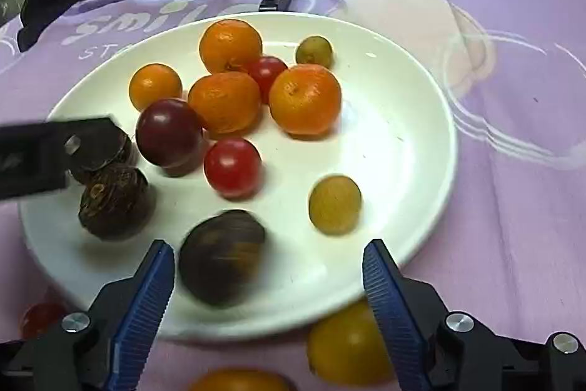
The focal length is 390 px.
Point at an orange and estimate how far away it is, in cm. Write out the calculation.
Location: (304, 99)
Endpoints: (269, 100), (341, 100)
Span in the image = 341 − 269 = 72 px
Real span ≈ 4.2 cm
Depth = focal length × real span ÷ span in the image = 390 × 4.2 ÷ 72 = 22.8 cm
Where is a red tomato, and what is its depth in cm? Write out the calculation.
Location: (231, 161)
Endpoints: (232, 138), (232, 198)
Span in the image = 198 − 138 = 60 px
Real span ≈ 3.1 cm
Depth = focal length × real span ÷ span in the image = 390 × 3.1 ÷ 60 = 20.1 cm
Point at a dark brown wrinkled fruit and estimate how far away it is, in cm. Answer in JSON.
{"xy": [221, 252], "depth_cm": 14.4}
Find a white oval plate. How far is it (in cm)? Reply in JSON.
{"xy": [394, 136], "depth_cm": 22.1}
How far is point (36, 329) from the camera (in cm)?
14.2
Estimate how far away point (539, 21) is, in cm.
28.8
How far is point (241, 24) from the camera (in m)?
0.263
